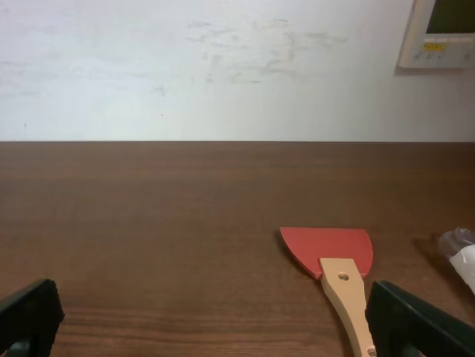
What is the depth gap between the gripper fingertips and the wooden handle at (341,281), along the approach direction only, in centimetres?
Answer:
Close to 16.0cm.
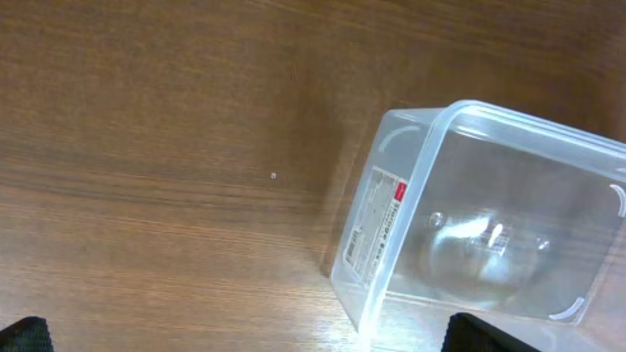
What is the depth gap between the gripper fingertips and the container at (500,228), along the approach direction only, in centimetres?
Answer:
Close to 26.5cm.
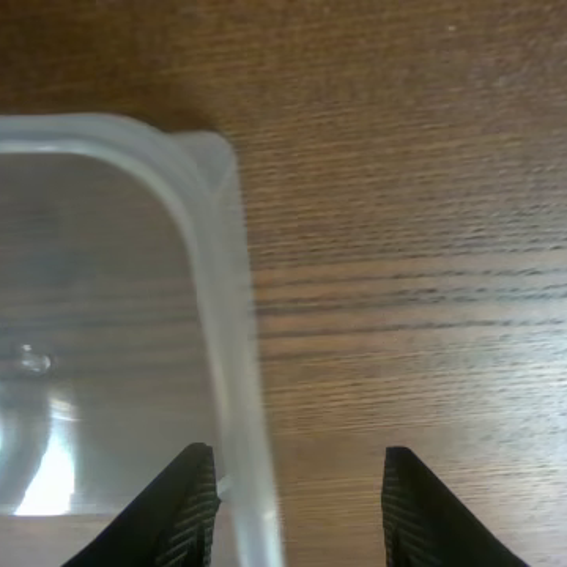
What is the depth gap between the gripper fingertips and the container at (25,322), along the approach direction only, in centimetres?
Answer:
Close to 9.6cm.
